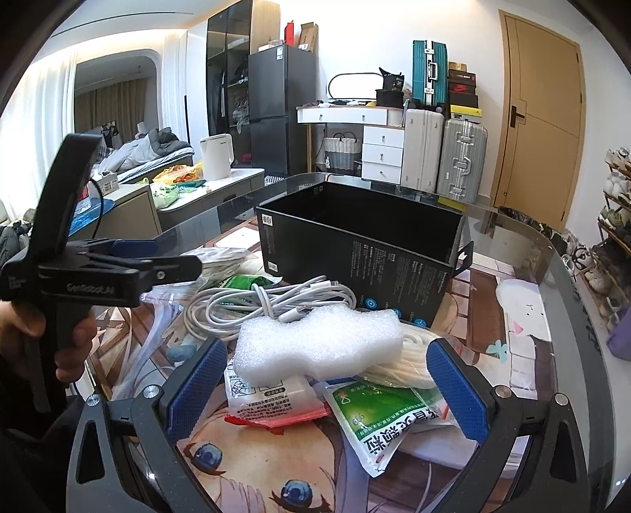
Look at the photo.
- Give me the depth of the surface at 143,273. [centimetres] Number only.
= 10.8
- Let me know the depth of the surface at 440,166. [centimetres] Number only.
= 161.7
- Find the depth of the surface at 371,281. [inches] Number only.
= 7.0
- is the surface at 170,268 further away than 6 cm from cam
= yes
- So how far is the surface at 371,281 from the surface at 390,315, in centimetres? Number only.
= 5.1
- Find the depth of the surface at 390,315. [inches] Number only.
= 5.1
